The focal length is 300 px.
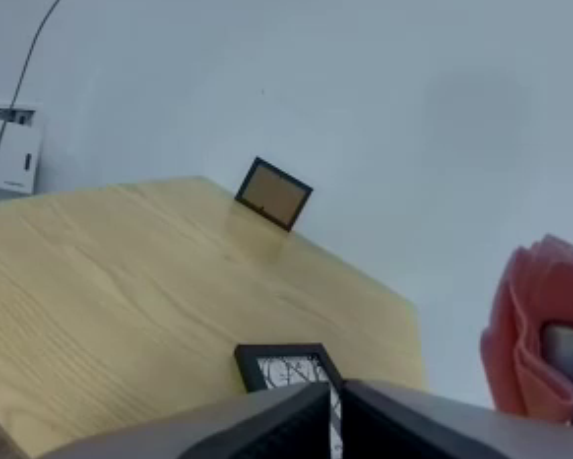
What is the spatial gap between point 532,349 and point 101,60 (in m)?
1.09

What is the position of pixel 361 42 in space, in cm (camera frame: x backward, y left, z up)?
(-55.5, -15.0, 40.0)

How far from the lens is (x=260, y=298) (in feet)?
1.32

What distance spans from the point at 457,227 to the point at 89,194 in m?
0.69

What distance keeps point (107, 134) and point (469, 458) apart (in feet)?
3.27

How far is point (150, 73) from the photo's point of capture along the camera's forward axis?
2.357 feet

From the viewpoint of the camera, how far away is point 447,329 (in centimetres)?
62.0

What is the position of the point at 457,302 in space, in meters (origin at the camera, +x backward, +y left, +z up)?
(-0.600, -0.388, -0.170)

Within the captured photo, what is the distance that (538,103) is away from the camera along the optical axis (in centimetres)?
46.2

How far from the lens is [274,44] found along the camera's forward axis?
61.1 centimetres

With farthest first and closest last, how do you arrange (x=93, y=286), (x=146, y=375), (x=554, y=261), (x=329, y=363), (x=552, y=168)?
(x=552, y=168)
(x=329, y=363)
(x=93, y=286)
(x=146, y=375)
(x=554, y=261)

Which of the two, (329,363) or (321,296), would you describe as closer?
(329,363)

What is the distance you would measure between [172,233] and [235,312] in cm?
17.2

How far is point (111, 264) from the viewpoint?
0.33 metres

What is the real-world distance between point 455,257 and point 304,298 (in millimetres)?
368

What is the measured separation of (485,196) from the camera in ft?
1.77

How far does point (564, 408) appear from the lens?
8.2 cm

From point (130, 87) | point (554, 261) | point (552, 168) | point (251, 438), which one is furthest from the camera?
point (130, 87)

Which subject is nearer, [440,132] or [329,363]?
[329,363]

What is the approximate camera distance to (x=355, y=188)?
62.4 centimetres

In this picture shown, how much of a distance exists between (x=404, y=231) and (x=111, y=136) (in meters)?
0.83

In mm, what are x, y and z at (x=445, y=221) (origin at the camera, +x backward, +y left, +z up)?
(-576, -339, 17)

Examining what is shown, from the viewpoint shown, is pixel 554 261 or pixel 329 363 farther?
pixel 329 363
